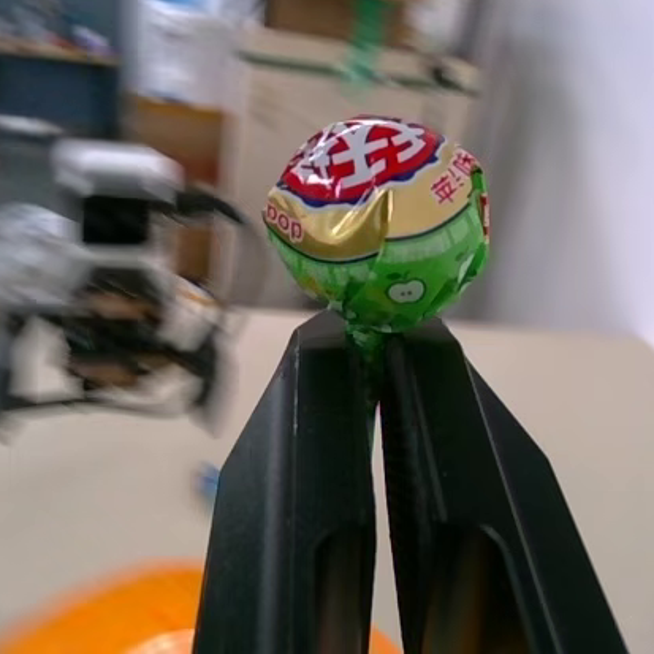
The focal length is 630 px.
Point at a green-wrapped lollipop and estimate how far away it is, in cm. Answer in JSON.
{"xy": [379, 219], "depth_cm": 7.2}
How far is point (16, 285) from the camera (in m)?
0.316
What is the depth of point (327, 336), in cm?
7.8
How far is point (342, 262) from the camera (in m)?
0.073
